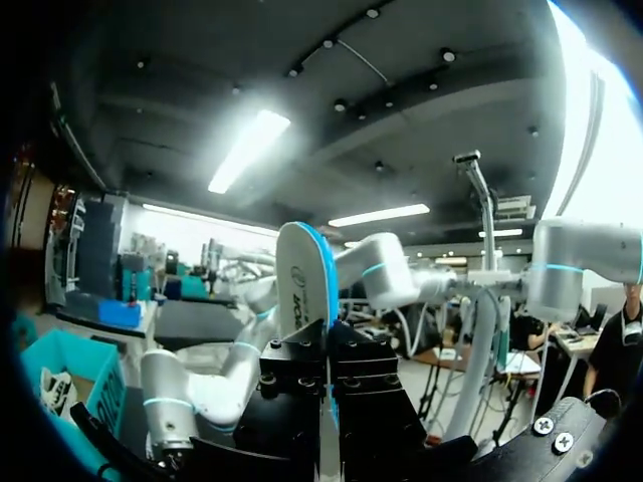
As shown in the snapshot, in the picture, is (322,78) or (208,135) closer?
(322,78)

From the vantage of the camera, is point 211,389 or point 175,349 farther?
point 175,349

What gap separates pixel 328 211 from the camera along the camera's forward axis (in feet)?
16.532

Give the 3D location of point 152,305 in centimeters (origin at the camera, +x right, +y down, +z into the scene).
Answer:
(-157.9, 53.2, 137.1)

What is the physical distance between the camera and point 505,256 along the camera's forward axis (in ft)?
13.379

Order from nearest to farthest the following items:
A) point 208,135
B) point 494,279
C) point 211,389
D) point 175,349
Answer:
point 211,389, point 494,279, point 175,349, point 208,135

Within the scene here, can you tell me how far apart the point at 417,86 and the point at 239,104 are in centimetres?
203.9

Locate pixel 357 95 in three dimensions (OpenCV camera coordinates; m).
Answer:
(0.328, -1.673, 1.909)

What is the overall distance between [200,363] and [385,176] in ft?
12.406

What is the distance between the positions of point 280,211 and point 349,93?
368.8 centimetres

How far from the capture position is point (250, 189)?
3.950m

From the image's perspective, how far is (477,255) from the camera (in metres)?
3.985

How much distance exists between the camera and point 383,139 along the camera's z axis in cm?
252.3

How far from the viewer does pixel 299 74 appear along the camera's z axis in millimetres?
1662

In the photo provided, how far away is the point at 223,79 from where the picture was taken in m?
1.602

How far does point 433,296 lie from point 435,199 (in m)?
3.891

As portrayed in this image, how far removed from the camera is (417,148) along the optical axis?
8.443 ft

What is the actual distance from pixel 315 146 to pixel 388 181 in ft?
5.118

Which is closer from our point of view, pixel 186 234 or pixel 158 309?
pixel 158 309

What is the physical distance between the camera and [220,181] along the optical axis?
2425mm

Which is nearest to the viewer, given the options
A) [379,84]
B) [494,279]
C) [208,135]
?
[494,279]

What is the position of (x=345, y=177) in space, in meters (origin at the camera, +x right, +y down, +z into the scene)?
(0.306, -1.212, 3.566)

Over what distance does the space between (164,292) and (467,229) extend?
21.137 ft
